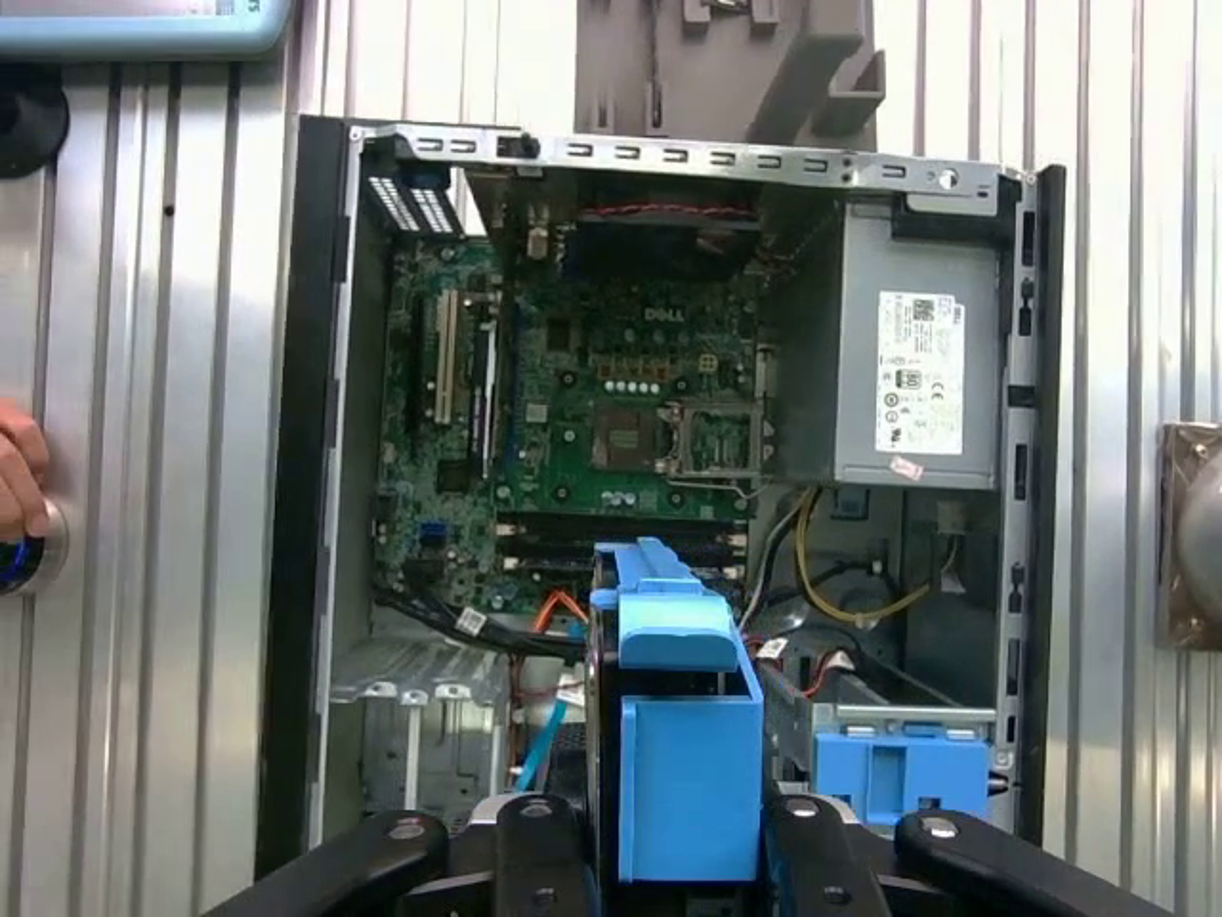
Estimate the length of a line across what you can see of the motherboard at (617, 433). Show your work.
Real size ≈ 24.5 cm
Edges: (383, 419), (762, 443)
Apparent size = √((762 - 383)² + (443 - 419)²) = 380 px
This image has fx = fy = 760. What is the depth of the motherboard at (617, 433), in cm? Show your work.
Distance = focal length · real size / apparent size = 760 · 24.5 / 380 = 49.0 cm
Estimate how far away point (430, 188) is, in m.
0.379
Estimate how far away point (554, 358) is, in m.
0.501
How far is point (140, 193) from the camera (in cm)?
51.4
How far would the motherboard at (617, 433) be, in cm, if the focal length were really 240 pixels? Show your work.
Distance = focal length · real size / apparent size = 240 · 24.5 / 380 = 15.5 cm
